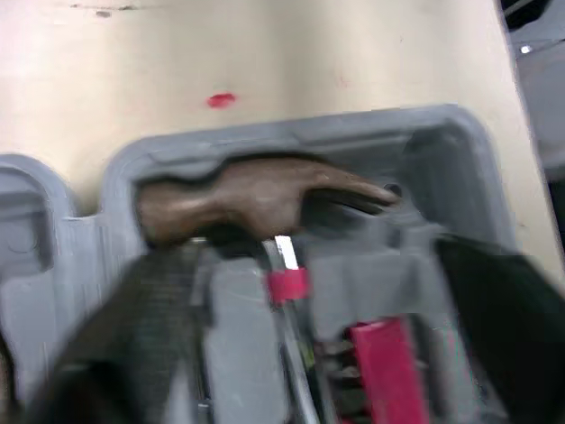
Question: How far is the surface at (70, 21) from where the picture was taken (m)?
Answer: The z-distance from the camera to the surface at (70, 21) is 0.115 metres.

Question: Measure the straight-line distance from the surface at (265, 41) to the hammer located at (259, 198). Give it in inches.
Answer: The Euclidean distance from the surface at (265, 41) to the hammer located at (259, 198) measures 2.4 inches.

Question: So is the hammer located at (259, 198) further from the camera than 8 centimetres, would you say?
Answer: yes

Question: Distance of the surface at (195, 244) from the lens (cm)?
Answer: Seen from the camera, the surface at (195, 244) lies at a depth of 9.9 centimetres.

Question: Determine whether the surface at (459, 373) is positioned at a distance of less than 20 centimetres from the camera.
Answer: yes

